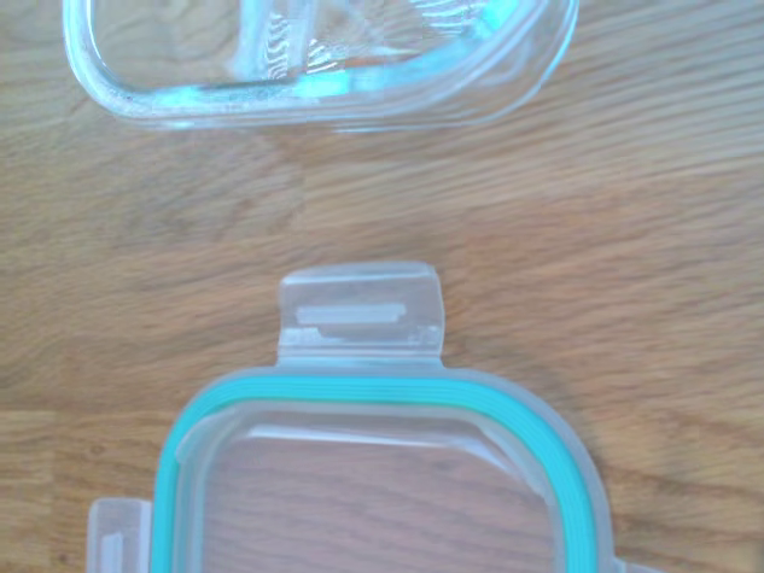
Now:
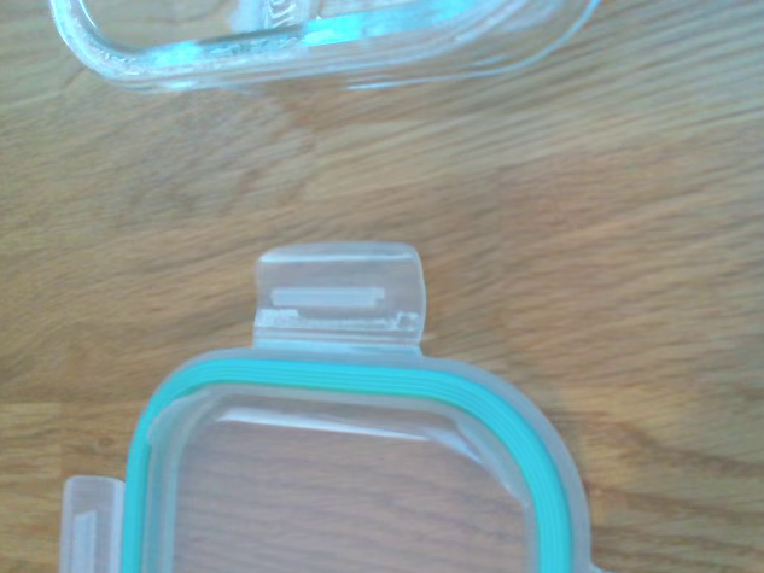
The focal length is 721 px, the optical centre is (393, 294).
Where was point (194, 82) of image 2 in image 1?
[196, 123]
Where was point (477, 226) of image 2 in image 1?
[447, 260]
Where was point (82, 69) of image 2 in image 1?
[87, 99]
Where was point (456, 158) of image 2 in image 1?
[431, 198]
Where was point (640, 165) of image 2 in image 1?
[592, 212]
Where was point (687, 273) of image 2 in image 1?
[630, 309]
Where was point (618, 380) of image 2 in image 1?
[568, 403]
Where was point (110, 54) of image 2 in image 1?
[118, 92]
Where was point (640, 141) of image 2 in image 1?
[592, 190]
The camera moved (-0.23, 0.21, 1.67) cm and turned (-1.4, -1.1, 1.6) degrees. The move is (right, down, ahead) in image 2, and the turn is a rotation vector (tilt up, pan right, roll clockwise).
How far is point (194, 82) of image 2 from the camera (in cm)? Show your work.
Same point in image 1: (196, 123)
Lens distortion: small
Without the rotation = (196, 123) rotated by (1.4, 1.1, -1.6) degrees = (205, 111)
Shift in y = 111 - 82 = 29 px
Pixels from centre = 111 - 294 = -183 px
Depth = (focal length * move down - pixels from centre * move ahead) / shift = (721 * 0.21 - (-183) * 1.67) / 29 = (151.41 - (-305.61)) / 29 = 457.02 / 29 = 15.8 cm
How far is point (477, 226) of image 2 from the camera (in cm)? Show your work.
Same point in image 1: (447, 260)
Lens distortion: small
Without the rotation = (447, 260) rotated by (1.4, 1.1, -1.6) degrees = (460, 241)
Shift in x = 460 - 477 = -17 px
Pixels from centre = 460 - 393 = 67 px
Depth = (focal length * move right - pixels from centre * move ahead) / shift = (721 * (-0.23) - 67 * 1.67) / (-17) = (-165.83 - 111.89) / (-17) = -277.72 / (-17) = 16.3 cm
